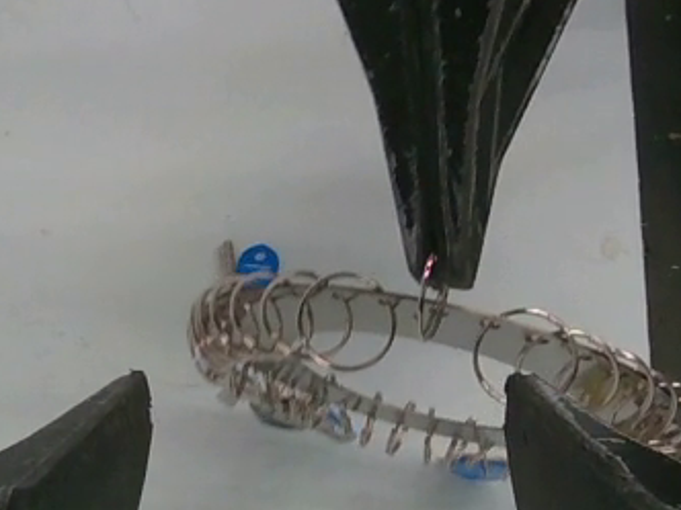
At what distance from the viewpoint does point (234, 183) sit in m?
0.45

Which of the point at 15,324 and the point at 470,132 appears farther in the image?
the point at 15,324

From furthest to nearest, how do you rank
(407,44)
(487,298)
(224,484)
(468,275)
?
(487,298) → (224,484) → (468,275) → (407,44)

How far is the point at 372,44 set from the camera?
0.14 metres

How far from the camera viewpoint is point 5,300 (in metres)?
0.43

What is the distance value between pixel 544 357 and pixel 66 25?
17.33 inches

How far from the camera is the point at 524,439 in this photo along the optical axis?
0.14 meters

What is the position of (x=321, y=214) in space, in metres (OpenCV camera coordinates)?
(-0.011, -0.022, 0.437)

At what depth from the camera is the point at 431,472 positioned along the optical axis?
370mm

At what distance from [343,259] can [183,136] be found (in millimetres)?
126

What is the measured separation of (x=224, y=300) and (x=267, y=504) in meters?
0.18

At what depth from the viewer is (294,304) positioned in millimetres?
196

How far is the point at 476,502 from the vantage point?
14.26 inches

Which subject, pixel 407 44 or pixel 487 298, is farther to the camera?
pixel 487 298

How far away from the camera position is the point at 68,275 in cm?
43.7

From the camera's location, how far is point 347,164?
1.474 feet

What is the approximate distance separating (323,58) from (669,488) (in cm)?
42.2

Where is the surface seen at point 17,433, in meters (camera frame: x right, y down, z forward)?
(-0.164, 0.091, 0.400)

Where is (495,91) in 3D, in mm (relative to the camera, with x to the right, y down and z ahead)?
(32, -34, 167)

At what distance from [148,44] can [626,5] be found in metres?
0.29

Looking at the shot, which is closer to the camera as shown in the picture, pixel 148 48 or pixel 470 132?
pixel 470 132

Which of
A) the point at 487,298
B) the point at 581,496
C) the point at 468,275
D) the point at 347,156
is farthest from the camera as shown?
the point at 347,156

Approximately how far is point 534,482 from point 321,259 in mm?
304
